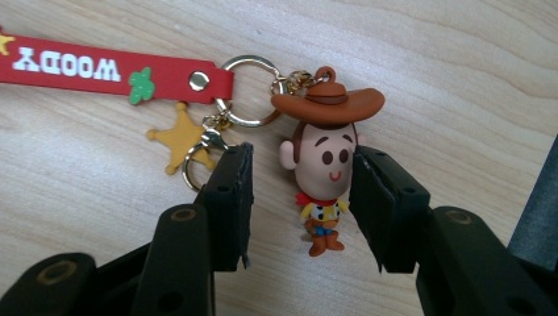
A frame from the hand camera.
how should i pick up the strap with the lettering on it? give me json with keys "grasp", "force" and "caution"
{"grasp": "pinch the strap across its narrow width", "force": "gentle", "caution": "lift slowly, since other parts hang from the metal ring"}

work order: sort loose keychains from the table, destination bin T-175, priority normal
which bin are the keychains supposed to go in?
they're supposed to go in bin T-175.

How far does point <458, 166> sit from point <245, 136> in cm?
roughly 10.2 centimeters

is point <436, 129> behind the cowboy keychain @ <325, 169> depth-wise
yes

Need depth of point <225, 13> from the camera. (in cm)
roughly 11.7 centimeters

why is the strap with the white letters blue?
it's not blue, it's red

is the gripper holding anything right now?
doesn't clearly look like it, but a cowboy figure is between its fingers

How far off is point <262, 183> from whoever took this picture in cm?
roughly 12.5 centimeters

